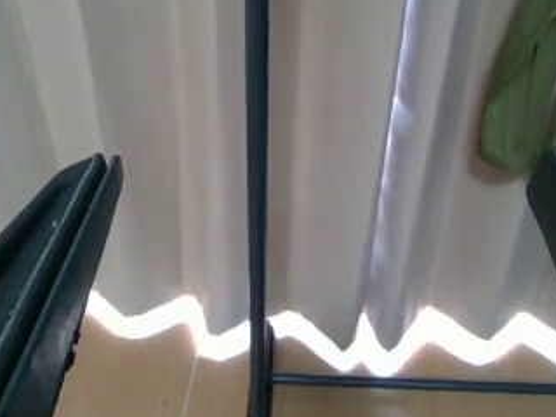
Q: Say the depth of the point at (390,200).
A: Around 84.8 cm.
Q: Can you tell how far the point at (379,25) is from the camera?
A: Around 69.0 cm.
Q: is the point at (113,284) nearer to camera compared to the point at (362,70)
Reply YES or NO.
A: NO.
